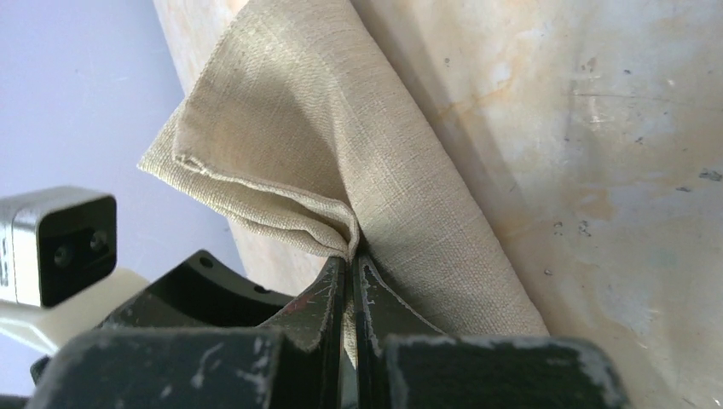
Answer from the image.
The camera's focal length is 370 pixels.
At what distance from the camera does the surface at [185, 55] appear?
about 0.45 m
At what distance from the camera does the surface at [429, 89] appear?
about 0.12 m
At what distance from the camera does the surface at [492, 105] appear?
about 0.10 m
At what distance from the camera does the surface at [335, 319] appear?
about 0.08 m
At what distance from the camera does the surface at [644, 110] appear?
about 0.07 m
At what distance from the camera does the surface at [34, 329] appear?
about 0.14 m
